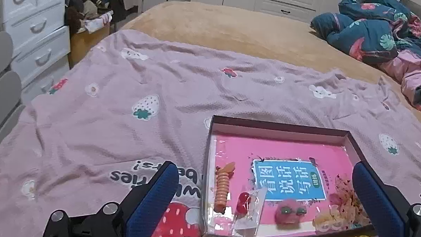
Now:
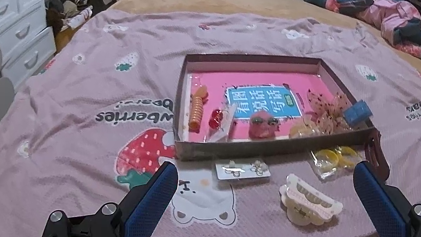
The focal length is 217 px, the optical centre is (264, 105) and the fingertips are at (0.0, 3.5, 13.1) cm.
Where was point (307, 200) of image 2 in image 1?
out of view
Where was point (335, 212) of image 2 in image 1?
out of view
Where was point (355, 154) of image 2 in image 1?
out of view
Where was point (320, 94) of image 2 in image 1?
[347, 180]
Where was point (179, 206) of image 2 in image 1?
out of view
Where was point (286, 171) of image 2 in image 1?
out of view
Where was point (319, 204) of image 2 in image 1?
out of view
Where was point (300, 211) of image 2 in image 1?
out of view
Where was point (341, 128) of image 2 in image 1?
[362, 216]
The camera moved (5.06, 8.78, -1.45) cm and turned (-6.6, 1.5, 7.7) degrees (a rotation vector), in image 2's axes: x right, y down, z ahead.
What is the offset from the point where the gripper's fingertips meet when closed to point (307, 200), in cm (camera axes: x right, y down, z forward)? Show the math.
Same point in image 1: out of view, so can't triangulate
Depth ~ 22.1 cm
Right of the camera ~ 4.8 cm
Down from the camera ~ 10.6 cm
From the fingertips = (right, down, depth) - fingertips = (4.8, 10.6, 22.1) - (0.0, 3.5, 13.1) = (4.8, 7.1, 9.0) cm
Between the fingers? no
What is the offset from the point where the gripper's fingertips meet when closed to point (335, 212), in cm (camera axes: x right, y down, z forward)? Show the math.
Same point in image 1: out of view, so can't triangulate
Depth ~ 21.5 cm
Right of the camera ~ 8.1 cm
Down from the camera ~ 12.1 cm
From the fingertips = (right, down, depth) - fingertips = (8.1, 12.1, 21.5) - (0.0, 3.5, 13.1) = (8.1, 8.6, 8.4) cm
Between the fingers? no
